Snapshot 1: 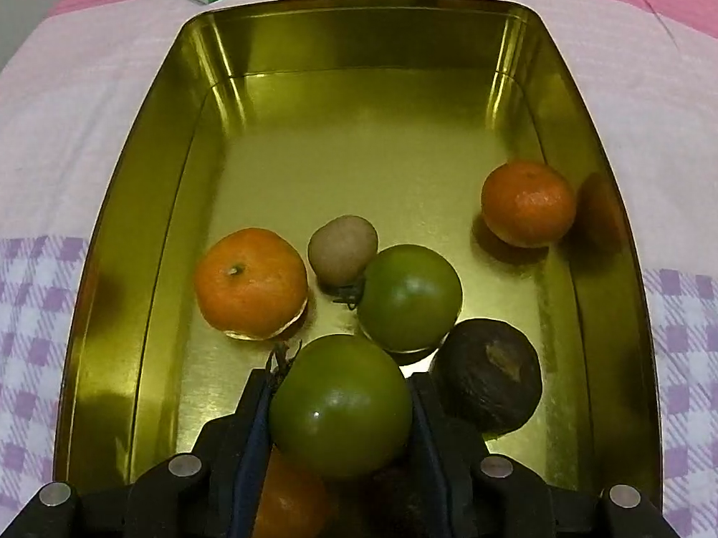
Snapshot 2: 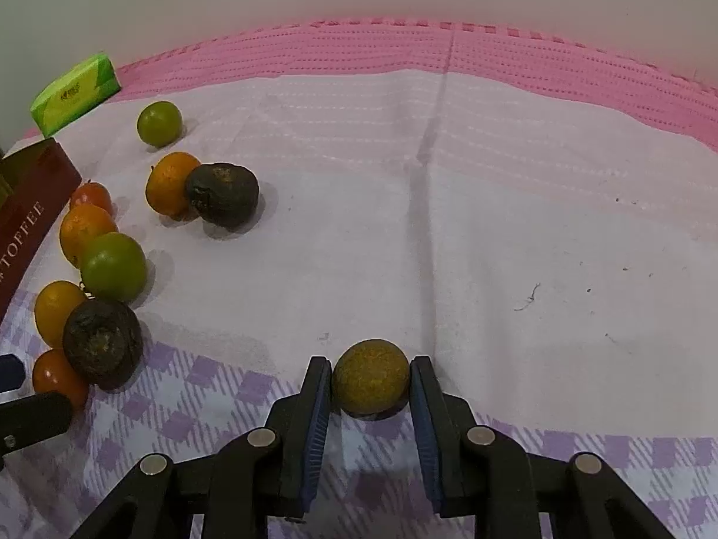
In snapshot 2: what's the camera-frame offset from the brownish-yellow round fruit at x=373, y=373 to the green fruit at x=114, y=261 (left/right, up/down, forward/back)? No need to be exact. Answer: Left: 5 inches, up: 1 inch, forward: 1 inch.
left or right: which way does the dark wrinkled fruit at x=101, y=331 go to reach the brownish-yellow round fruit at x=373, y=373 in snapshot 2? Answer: Right.
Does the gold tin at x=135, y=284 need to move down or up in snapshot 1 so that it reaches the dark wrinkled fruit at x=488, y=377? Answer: Down.
